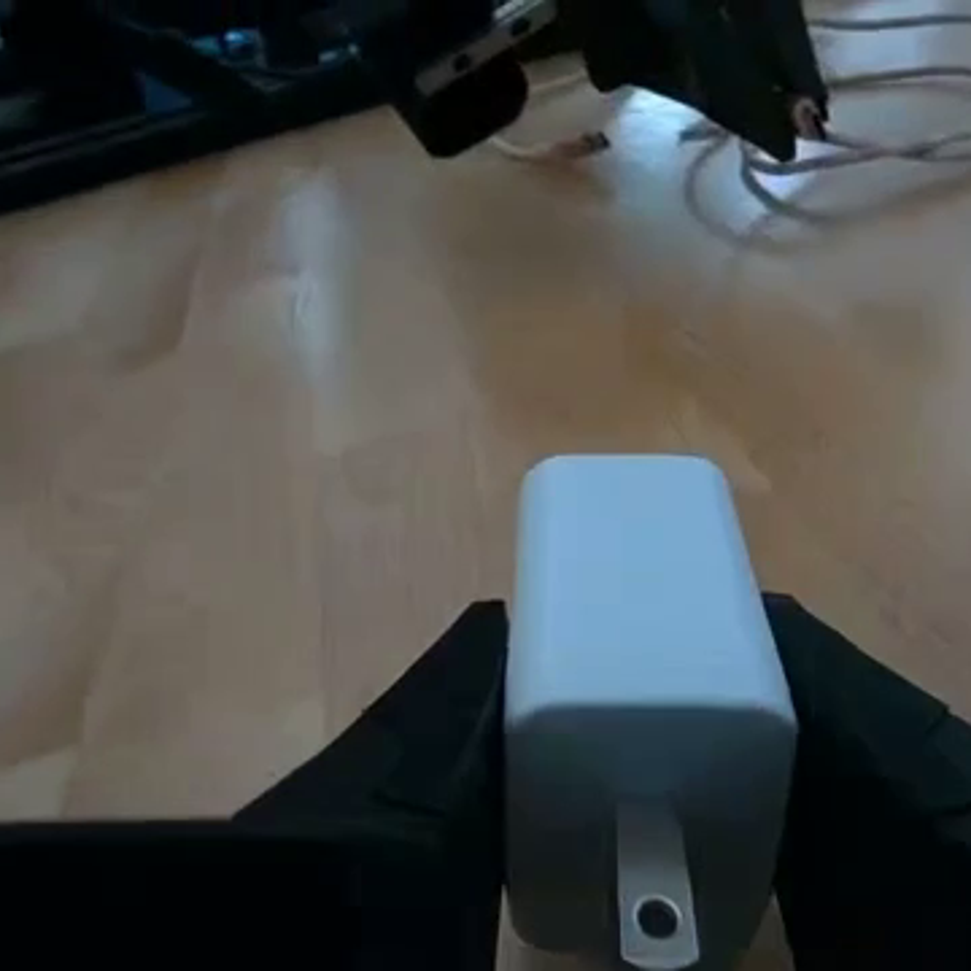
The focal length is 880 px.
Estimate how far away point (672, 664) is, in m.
0.070
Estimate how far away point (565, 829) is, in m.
0.072
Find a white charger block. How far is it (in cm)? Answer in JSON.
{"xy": [645, 662], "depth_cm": 7.0}
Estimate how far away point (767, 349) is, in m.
0.198
